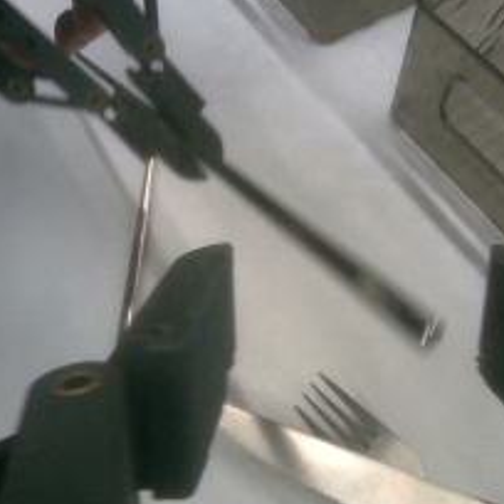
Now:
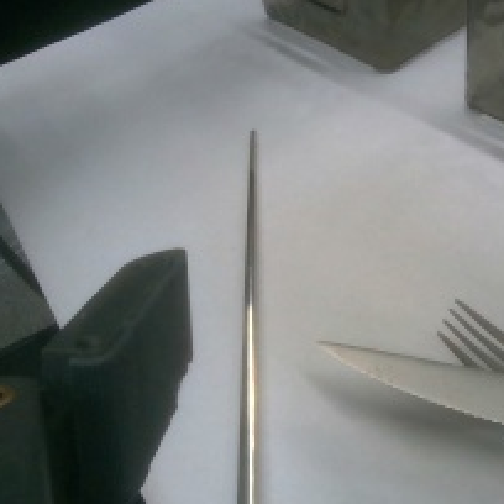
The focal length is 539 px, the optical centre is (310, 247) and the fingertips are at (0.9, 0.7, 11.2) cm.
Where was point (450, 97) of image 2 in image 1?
[377, 98]
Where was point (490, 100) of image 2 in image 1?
[412, 117]
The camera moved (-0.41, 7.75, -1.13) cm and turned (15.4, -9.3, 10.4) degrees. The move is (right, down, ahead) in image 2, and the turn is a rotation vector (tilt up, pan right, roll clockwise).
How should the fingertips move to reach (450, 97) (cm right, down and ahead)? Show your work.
Match in image 1: (377, 98)
Lens distortion: small
Without the rotation = (377, 98) rotated by (-15.4, 9.3, -10.4) degrees = (449, 227)
Parallax in y = 227 - 97 = 130 px
Pixels from centre = 227 - 247 = -20 px
Depth = (focal length · move down - pixels from centre · move ahead) / parallax = (539 · 7.75 - (-20) · (-1.13)) / 130 = (4177.25 - 22.6) / 130 = 4154.65 / 130 = 32.0 cm
Right of the camera = (x - centre x) · depth / focal length = (450 - 310) · 32.0 / 539 = 8.3 cm
Down from the camera = (y - centre y) · depth / focal length = (97 - 247) · 32.0 / 539 = -8.9 cm
From the fingertips = (right, down, depth) - fingertips = (8.3, -8.9, 32.0) - (0.9, 0.7, 11.2) = (7.4, -9.6, 20.8) cm
Is that point where the fingertips would close? no
